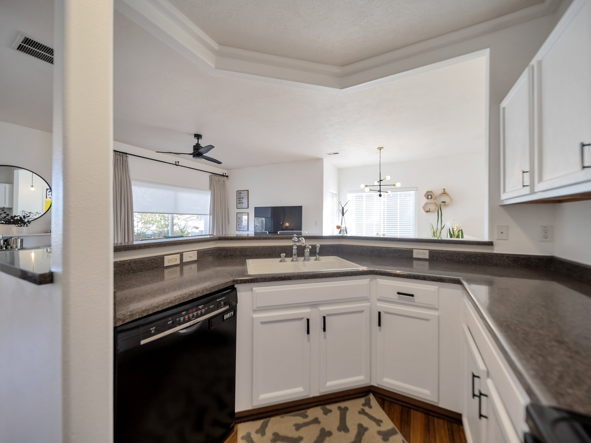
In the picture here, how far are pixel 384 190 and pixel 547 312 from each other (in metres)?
5.12

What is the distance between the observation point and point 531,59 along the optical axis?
1.51m

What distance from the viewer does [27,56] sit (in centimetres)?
198

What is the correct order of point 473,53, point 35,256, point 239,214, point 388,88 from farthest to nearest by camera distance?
point 239,214 > point 388,88 > point 473,53 > point 35,256

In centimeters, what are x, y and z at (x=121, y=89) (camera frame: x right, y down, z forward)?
(-175, -134, 247)

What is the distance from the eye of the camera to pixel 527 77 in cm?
115

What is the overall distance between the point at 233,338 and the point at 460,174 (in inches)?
216

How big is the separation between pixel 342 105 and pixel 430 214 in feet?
12.1

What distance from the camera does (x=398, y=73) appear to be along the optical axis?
74.9 inches

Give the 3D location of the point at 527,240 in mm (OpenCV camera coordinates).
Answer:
(1543, 125, 1528)

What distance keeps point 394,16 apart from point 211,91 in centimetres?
176

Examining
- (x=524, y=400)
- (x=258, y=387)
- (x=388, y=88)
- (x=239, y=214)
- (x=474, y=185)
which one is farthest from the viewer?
(x=239, y=214)

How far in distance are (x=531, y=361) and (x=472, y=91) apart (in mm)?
2868

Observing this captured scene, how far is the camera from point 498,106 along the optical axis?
5.21ft

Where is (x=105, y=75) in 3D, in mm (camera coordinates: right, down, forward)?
(-585, -454, 756)

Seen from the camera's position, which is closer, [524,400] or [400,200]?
[524,400]

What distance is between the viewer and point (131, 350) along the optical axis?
86cm

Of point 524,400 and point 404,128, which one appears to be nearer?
point 524,400

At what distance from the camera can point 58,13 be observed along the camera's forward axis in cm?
71

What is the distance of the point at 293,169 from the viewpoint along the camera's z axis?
215 inches

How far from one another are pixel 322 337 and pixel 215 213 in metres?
5.12

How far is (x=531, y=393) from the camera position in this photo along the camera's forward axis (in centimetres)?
44

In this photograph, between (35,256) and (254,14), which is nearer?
(35,256)
